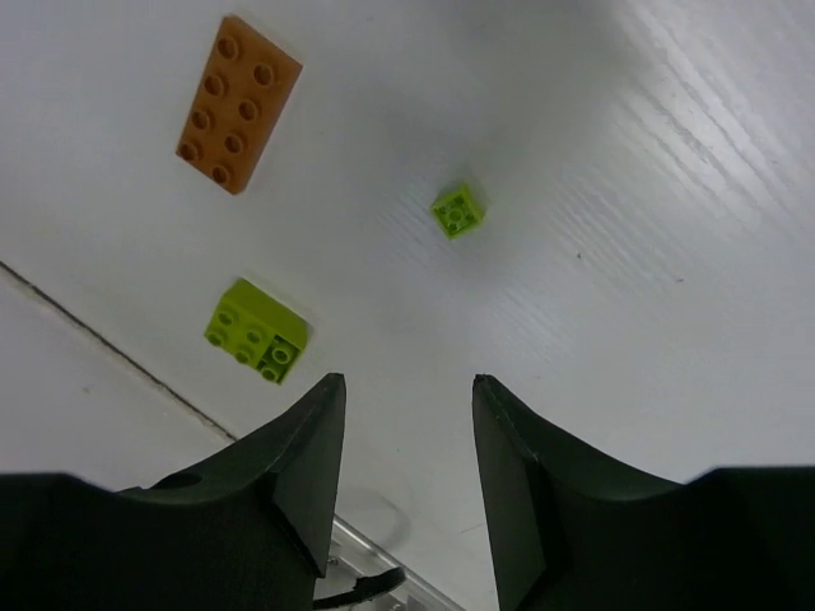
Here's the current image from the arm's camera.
### Would a sleeve tailored to the larger lime brick located at (256, 331) be too loose on the small lime brick located at (457, 210)?
[A] yes
[B] no
[A]

### If the small lime brick located at (457, 210) rested centered on top of the larger lime brick located at (256, 331), would it hide the larger lime brick located at (256, 331) from a camera looking straight down?
[A] no
[B] yes
[A]

### If I poke the larger lime brick located at (256, 331) on its right side, will it slide toward the centre of the photo?
[A] yes
[B] no
[B]

### Suppose the small lime brick located at (457, 210) gets towed away from the larger lime brick located at (256, 331). Which side of the small lime brick located at (457, 210) is at the back, left or right?
[A] right
[B] left
[B]

### If the orange brick located at (238, 103) were pushed directly away from the small lime brick located at (457, 210), would it move to the left or right in the image?
[A] left
[B] right
[A]

